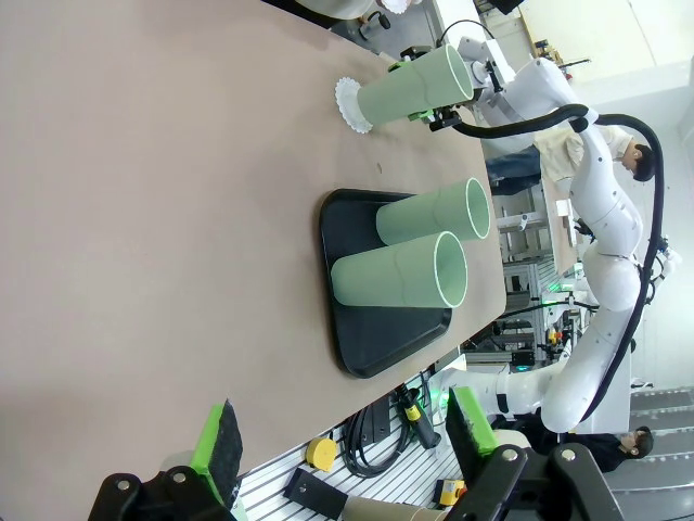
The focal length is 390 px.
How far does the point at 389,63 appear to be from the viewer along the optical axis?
0.716 meters

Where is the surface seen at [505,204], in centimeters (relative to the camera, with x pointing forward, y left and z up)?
(415.8, -181.3, 65.8)

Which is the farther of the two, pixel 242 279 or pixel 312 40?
pixel 312 40

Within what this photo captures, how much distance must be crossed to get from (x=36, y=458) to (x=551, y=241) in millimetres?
2361

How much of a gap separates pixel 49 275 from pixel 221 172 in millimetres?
211

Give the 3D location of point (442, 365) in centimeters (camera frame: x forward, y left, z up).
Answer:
(101.4, -26.3, -27.6)

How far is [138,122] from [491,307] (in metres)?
0.902

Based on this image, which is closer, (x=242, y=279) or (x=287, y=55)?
(x=242, y=279)

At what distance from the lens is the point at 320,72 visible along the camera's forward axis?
1.786 feet

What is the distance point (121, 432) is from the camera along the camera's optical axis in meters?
0.283

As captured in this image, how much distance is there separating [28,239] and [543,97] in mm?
710

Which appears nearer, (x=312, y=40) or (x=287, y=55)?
(x=287, y=55)

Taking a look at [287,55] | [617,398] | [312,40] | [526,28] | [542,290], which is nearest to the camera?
[287,55]

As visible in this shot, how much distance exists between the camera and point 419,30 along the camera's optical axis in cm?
184.6

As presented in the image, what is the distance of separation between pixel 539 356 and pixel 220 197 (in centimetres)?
243.2

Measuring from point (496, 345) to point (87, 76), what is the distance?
10.233 ft

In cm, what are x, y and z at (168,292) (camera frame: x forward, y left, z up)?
(34.1, 16.5, -2.8)

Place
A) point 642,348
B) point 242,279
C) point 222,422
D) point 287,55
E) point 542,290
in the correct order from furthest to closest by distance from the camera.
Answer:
point 642,348 > point 542,290 > point 287,55 > point 242,279 > point 222,422

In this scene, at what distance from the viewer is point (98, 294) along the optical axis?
0.943ft

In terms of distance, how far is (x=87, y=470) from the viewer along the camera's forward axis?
0.249m

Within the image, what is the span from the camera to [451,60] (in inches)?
19.50

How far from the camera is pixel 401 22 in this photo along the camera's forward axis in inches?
68.76

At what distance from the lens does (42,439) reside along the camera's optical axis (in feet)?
0.739
